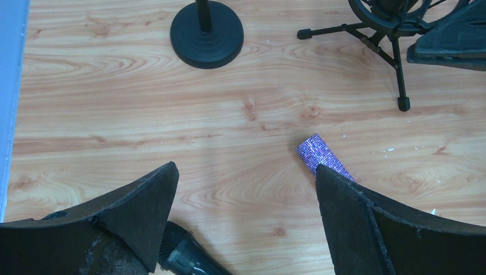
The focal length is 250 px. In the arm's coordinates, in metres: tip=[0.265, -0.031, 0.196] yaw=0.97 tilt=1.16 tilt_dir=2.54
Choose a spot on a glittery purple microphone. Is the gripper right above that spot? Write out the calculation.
Glittery purple microphone: pixel (314, 152)
Spot straight below the gripper: (242, 190)
Offset right in the picture ≈ 0.091 m
Offset up in the picture ≈ 0.046 m
Picture right, in the arm's axes = (cos(yaw), sin(yaw)) = (cos(0.97), sin(0.97)) = (0.565, 0.825)
Picture up, in the arm's axes = (-sin(yaw), cos(yaw)) = (-0.825, 0.565)
Move = offset right × picture right + offset up × picture up = 0.091 × (0.565, 0.825) + 0.046 × (-0.825, 0.565) = (0.013, 0.101) m
Goal = tip + move = (0.265, -0.031) + (0.013, 0.101) = (0.278, 0.070) m
Length of the move = √(0.013² + 0.101²) = 0.102 m
Lined up (within 0.02 m)? 0.102 ≥ 0.02, so no
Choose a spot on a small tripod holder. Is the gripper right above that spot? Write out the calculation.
Small tripod holder: pixel (395, 24)
Spot straight below the gripper: (242, 190)
Offset right in the picture ≈ 0.155 m
Offset up in the picture ≈ 0.162 m
Picture right, in the arm's axes = (cos(yaw), sin(yaw)) = (cos(0.97), sin(0.97)) = (0.565, 0.825)
Picture up, in the arm's axes = (-sin(yaw), cos(yaw)) = (-0.825, 0.565)
Move = offset right × picture right + offset up × picture up = 0.155 × (0.565, 0.825) + 0.162 × (-0.825, 0.565) = (-0.046, 0.219) m
Goal = tip + move = (0.265, -0.031) + (-0.046, 0.219) = (0.219, 0.188) m
Length of the move = √((-0.046)² + 0.219²) = 0.224 m
Lined up (within 0.02 m)? 0.224 ≥ 0.02, so no
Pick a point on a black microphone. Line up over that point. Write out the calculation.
Black microphone: pixel (184, 258)
Spot straight below the gripper: (242, 190)
Offset right in the picture ≈ -0.062 m
Offset up in the picture ≈ -0.078 m
Picture right, in the arm's axes = (cos(yaw), sin(yaw)) = (cos(0.97), sin(0.97)) = (0.565, 0.825)
Picture up, in the arm's axes = (-sin(yaw), cos(yaw)) = (-0.825, 0.565)
Move = offset right × picture right + offset up × picture up = -0.062 × (0.565, 0.825) + (-0.078) × (-0.825, 0.565) = (0.029, -0.095) m
Goal = tip + move = (0.265, -0.031) + (0.029, -0.095) = (0.294, -0.126) m
Length of the move = √(0.029² + (-0.095)²) = 0.099 m
Lined up to begin with (within 0.02 m)? 0.099 ≥ 0.02, so no
